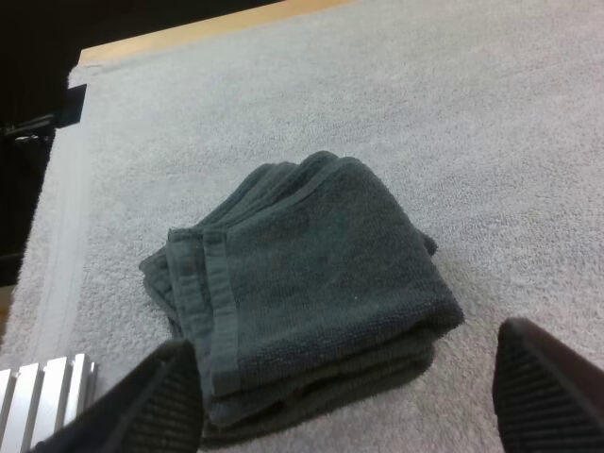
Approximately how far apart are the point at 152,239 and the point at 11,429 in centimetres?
16.6

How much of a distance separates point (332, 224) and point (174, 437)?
27.2 cm

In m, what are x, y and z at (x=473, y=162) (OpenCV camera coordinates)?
(0.125, -0.058, 0.451)

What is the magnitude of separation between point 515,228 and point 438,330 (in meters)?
0.129

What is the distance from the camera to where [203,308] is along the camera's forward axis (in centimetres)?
34.5

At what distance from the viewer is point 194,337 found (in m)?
0.329

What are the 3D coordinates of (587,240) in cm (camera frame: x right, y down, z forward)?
(18.2, 0.2, 38.5)

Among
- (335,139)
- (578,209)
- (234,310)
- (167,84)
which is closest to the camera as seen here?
(234,310)

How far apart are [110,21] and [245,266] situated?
0.499 m

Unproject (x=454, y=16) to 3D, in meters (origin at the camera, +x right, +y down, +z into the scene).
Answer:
(0.143, -0.225, 0.591)

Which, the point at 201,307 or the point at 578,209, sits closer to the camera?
the point at 201,307

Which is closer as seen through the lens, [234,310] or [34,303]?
[234,310]

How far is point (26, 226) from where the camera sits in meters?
0.524

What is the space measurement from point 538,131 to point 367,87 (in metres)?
0.161

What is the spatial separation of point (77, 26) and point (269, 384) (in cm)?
59.7

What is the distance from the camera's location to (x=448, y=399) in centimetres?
33.0

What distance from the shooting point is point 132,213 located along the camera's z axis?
48.3 cm

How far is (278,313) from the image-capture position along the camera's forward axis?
12.71 inches

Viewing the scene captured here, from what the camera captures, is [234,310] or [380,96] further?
[380,96]

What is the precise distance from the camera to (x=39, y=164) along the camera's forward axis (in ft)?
1.899

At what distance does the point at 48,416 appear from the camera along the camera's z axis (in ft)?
1.165

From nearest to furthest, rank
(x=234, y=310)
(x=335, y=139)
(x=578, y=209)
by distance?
1. (x=234, y=310)
2. (x=578, y=209)
3. (x=335, y=139)

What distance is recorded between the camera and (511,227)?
402mm
